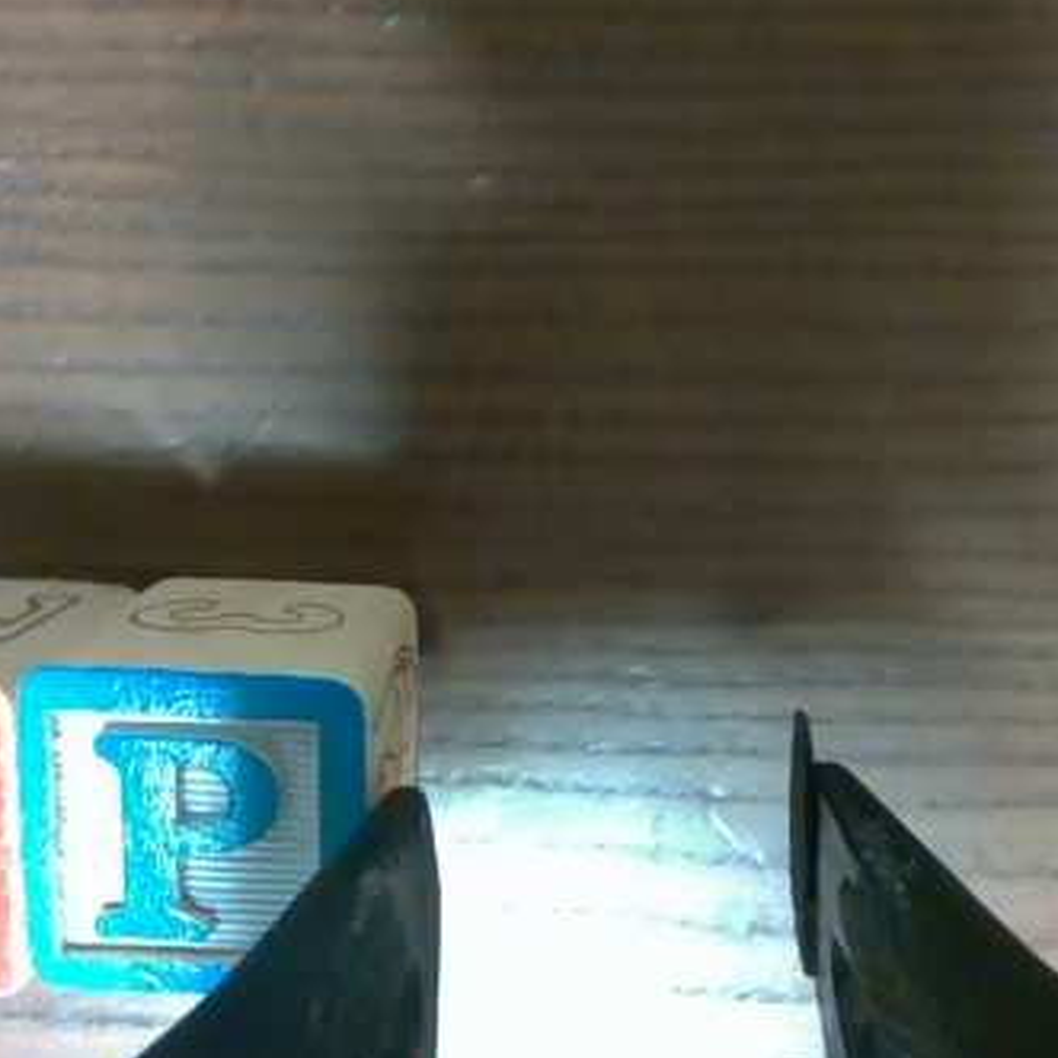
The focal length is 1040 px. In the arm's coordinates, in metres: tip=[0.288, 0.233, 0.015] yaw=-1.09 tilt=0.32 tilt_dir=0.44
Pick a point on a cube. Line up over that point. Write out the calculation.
Cube: pixel (215, 720)
Spot straight below the gripper: (590, 772)
Gap right in the image ≈ -0.032 m
Gap up in the image ≈ 0.017 m
Image right, in the arm's axes = (cos(yaw), sin(yaw)) = (cos(-1.09), sin(-1.09)) = (0.462, -0.887)
Image up, in the arm's axes = (-sin(yaw), cos(yaw)) = (0.887, 0.462)
Move = gap right × image right + gap up × image up = -0.032 × (0.462, -0.887) + 0.017 × (0.887, 0.462) = (0.000, 0.036) m
New position = tip + move = (0.288, 0.233) + (0.000, 0.036) = (0.288, 0.269) m
Length of the move = √(0.000² + 0.036²) = 0.036 m
Lined up to begin with (within 0.02 m)? 0.036 ≥ 0.02, so no
